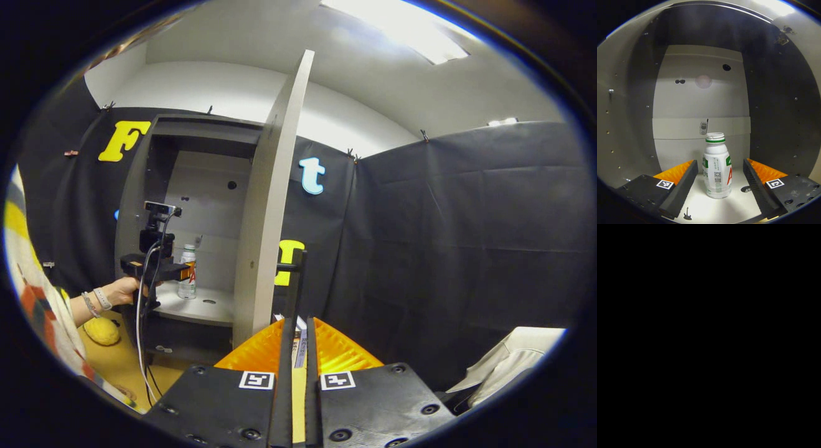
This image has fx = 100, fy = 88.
Question: What is the true 3D distance from the spot at (781,116) to the spot at (699,144)? Tell me briefly.
Answer: I'd say 27.7 centimeters.

Question: What is the true 3D distance from the spot at (724,163) to the spot at (658,87)? Tell me briefly.
Answer: I'd say 34.8 centimeters.

Question: What is the true 3D distance from the spot at (741,119) to the spot at (716,182)? Tell me briefly.
Answer: I'd say 26.5 centimeters.

Question: Which lies at a shorter distance from the camera: the spot at (653,61) or the spot at (781,116)? Tell me briefly.
Answer: The spot at (781,116) sits closer.

